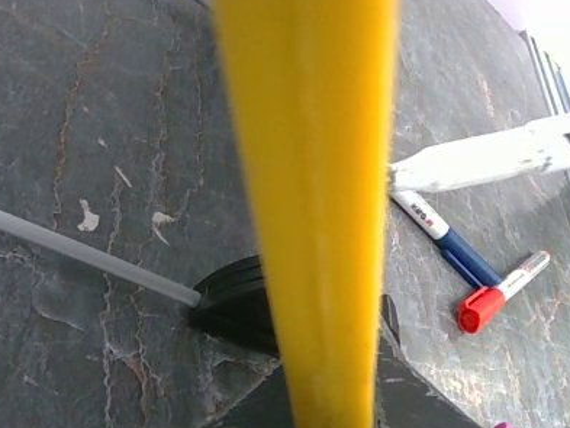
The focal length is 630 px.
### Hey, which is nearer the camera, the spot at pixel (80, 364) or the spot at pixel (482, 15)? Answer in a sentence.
The spot at pixel (80, 364) is closer.

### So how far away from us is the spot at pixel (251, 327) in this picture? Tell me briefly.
19 cm from the camera.

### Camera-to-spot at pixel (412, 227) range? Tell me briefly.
31 cm, roughly.

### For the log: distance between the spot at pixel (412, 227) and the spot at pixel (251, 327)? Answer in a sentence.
It's about 14 cm.

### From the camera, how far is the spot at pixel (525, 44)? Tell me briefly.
Estimated at 76 cm.

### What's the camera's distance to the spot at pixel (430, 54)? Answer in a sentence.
I'd say 47 cm.

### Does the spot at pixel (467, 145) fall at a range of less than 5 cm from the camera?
No.

